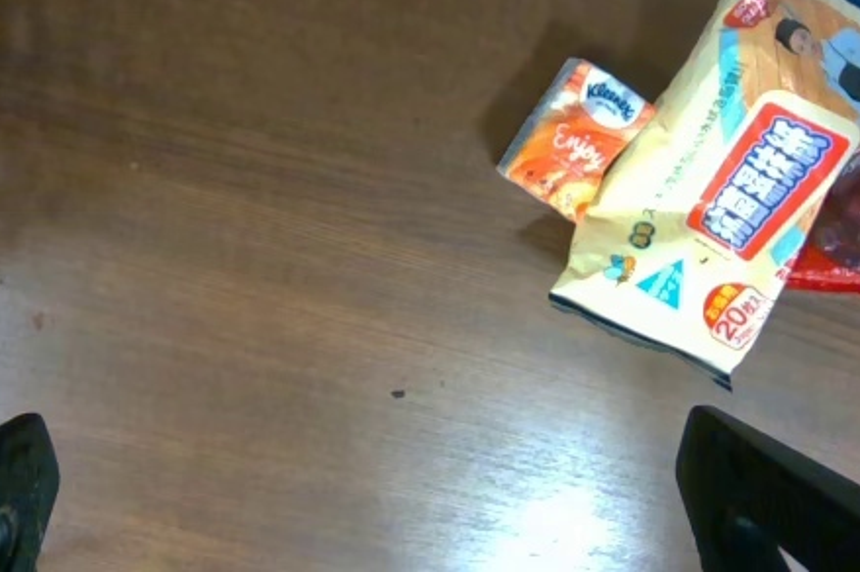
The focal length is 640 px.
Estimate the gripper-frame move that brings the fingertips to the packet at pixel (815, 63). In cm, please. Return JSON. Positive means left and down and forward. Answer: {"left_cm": -22.1, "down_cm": -0.4, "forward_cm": 24.6}
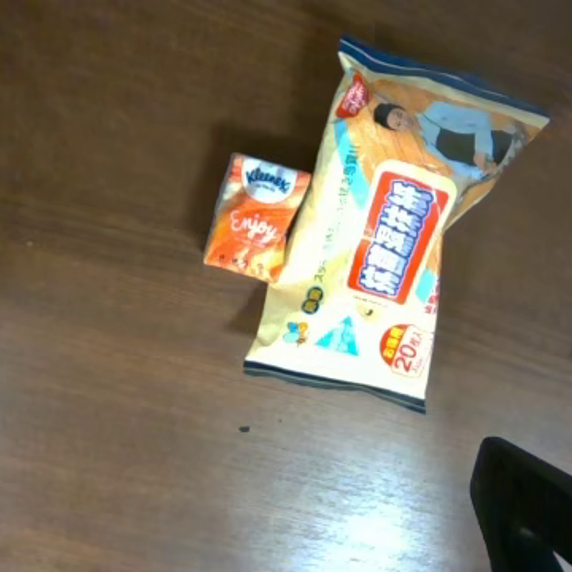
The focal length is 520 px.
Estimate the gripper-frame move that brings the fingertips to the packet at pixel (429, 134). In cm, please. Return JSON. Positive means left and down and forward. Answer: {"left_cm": -13.0, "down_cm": -1.6, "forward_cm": 26.5}
